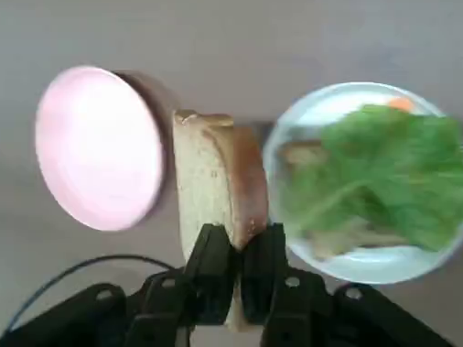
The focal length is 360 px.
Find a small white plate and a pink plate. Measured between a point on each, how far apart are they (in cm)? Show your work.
Small white plate: at (395, 264), depth ~ 31.9 cm
Pink plate: at (101, 157), depth ~ 44.7 cm
Offset in the image plane ~ 33.8 cm
Depth offset = 44.7 - 31.9 = 12.8 cm
Total distance = sqrt(offset in the image plane**2 + depth offset**2) = sqrt(33.8**2 + 12.8**2) = 36.1 cm
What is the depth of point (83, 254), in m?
0.494
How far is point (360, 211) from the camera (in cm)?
30.2
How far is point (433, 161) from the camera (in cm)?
27.1
